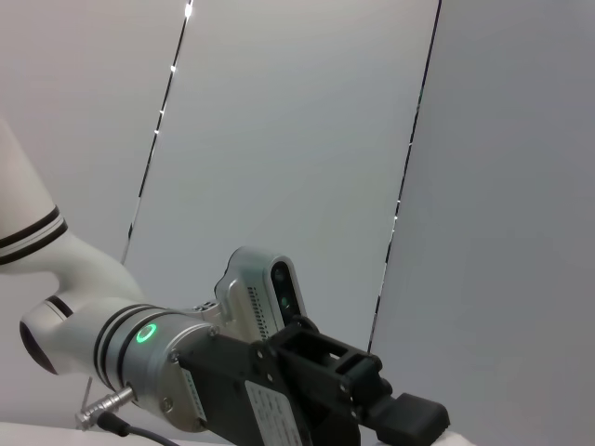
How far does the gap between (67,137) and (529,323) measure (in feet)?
1.993

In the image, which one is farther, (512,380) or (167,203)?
(167,203)

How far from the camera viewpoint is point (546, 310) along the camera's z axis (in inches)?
24.72

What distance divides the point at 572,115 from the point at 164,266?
1.797 feet

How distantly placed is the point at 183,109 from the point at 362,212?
12.37 inches

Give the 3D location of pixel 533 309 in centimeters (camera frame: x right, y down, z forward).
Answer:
(25.9, 9.7, 64.2)

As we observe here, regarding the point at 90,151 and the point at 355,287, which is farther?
the point at 355,287

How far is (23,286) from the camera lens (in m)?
0.709

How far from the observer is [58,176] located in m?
0.723

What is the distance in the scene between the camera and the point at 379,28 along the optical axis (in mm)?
906

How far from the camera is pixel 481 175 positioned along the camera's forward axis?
30.26 inches

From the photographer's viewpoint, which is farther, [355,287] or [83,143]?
[355,287]

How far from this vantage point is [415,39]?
932 mm

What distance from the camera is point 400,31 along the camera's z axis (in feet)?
3.021

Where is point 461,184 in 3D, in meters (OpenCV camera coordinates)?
(0.223, -0.057, 0.799)

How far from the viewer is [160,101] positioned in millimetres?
772

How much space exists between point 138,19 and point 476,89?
481 mm

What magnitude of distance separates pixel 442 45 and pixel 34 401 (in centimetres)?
79.1

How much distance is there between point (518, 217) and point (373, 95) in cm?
32.4

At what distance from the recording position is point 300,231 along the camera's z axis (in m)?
0.851

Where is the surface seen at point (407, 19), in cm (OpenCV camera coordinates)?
(17.0, -33.6, 92.7)
